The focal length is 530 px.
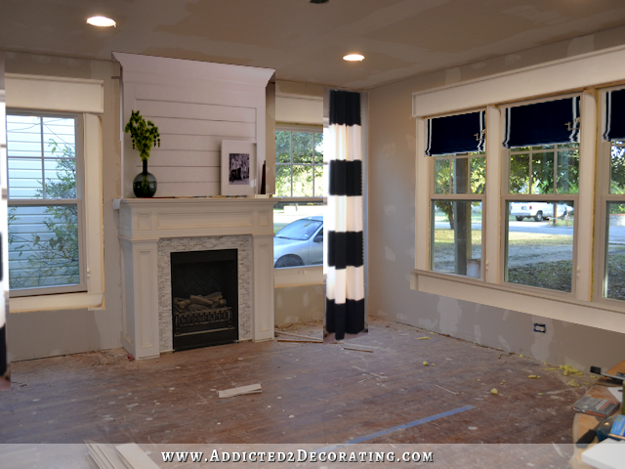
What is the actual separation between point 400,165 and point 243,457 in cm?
352

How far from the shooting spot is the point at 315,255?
574cm

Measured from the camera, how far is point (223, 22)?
347cm

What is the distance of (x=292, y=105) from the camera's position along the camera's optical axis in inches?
213

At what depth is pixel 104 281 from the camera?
4623 millimetres

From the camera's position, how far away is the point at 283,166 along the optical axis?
18.0 ft

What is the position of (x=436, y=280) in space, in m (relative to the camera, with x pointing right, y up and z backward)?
(1.21, -0.45, -5.25)

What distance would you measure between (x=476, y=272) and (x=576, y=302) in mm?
964

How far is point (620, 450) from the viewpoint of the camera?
148 centimetres

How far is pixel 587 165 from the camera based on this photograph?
3.95 meters

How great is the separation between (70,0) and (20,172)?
6.24 feet

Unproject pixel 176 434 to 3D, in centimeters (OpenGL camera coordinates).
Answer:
(-78, -115, -303)

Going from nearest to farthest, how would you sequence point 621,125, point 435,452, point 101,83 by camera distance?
point 435,452 < point 621,125 < point 101,83

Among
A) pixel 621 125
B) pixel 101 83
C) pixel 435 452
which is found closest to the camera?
pixel 435 452

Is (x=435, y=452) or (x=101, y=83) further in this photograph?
(x=101, y=83)

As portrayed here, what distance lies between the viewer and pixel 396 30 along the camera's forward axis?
12.1 ft

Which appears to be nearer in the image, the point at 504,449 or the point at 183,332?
the point at 504,449

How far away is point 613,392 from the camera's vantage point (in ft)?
6.71

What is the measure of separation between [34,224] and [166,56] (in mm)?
1794

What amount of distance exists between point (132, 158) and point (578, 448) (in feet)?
13.4

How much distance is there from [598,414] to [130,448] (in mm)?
2231

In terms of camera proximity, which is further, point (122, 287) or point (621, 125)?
point (122, 287)

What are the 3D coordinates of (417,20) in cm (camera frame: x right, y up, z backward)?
(68, 139, -347)
